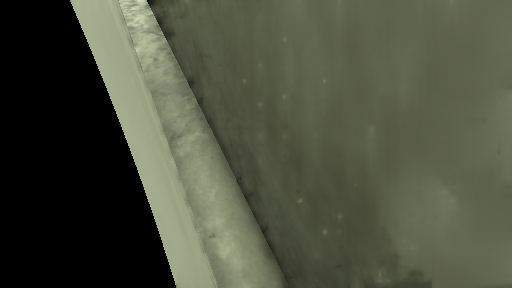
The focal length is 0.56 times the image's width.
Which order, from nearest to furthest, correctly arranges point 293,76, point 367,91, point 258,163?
point 367,91 → point 293,76 → point 258,163

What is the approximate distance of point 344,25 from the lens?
0.145 metres

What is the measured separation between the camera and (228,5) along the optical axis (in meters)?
0.292

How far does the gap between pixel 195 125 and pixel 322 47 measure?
54.7cm

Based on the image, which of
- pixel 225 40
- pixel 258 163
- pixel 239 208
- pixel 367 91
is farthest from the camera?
pixel 239 208

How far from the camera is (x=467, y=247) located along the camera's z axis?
0.120 meters

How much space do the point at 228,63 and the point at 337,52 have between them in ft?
0.733

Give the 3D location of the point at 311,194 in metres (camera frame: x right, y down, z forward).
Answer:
(0.048, 0.044, 0.253)

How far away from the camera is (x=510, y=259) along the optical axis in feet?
0.343

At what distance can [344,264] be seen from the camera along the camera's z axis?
237mm

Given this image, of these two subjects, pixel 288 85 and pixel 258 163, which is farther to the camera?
pixel 258 163

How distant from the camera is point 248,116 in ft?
1.164

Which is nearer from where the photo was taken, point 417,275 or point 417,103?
point 417,103

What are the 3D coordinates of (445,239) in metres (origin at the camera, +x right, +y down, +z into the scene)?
(0.084, 0.042, 0.130)

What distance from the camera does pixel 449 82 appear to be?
0.104 m

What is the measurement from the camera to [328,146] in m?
0.199

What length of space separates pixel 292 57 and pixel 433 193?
0.408 ft

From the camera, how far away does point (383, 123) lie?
0.466ft

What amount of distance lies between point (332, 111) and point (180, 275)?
0.557ft

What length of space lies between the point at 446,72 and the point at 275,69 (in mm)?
148

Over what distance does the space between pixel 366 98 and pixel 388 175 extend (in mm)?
41

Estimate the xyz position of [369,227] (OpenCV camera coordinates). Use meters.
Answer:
(0.072, 0.053, 0.184)

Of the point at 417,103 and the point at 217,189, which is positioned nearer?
the point at 417,103
